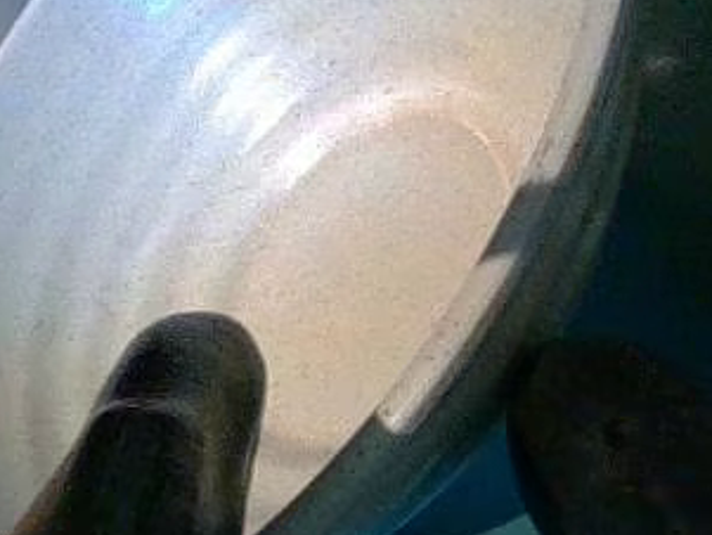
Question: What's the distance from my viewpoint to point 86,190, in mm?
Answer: 201

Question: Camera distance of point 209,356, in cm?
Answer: 9.0

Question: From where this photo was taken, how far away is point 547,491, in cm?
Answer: 8.0

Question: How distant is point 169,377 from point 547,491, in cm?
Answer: 3.4

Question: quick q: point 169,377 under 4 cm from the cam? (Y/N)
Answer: N.

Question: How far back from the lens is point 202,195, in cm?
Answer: 20.1

